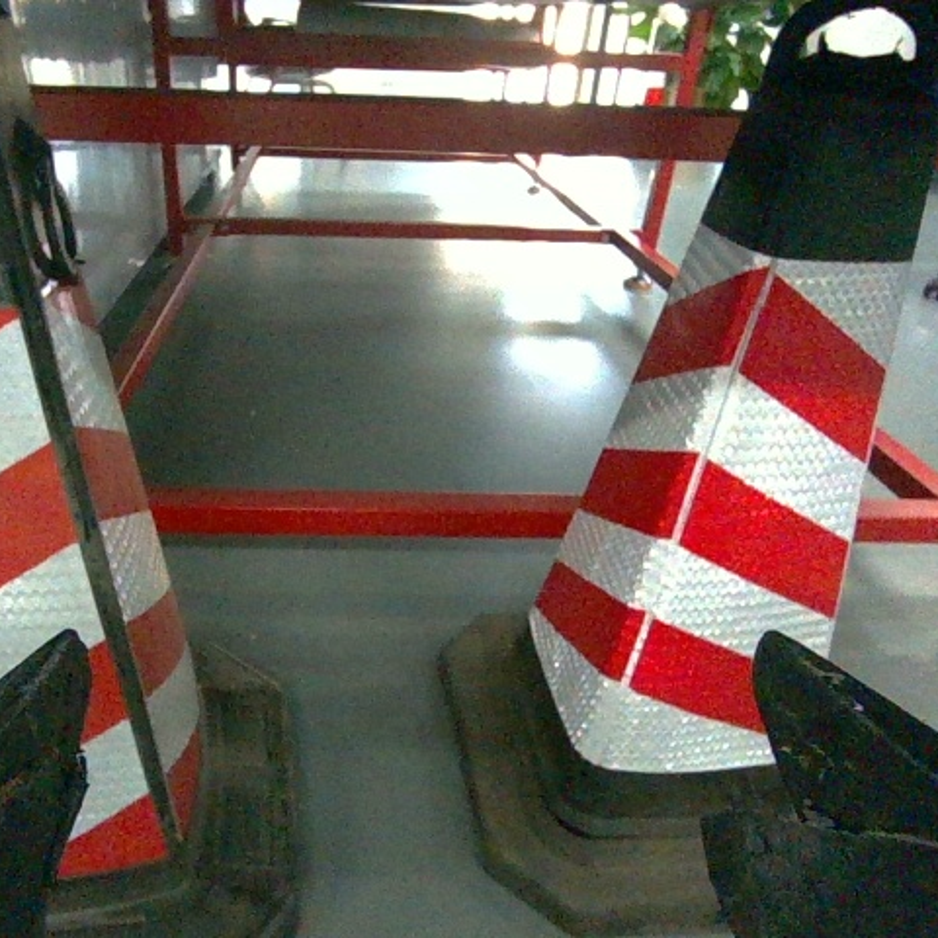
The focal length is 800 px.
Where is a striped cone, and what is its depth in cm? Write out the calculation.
Position in the image: (706, 542)
Edges: (653, 335), (873, 431)
Span in pixels = √((873 - 653)² + (431 - 335)²) = 240 px
Actual span ≈ 16.3 cm
Distance = focal length × actual span / span in pixels = 800 × 16.3 / 240 = 54.3 cm
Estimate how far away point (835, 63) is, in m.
0.474
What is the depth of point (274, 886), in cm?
61.7
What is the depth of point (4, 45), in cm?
37.2
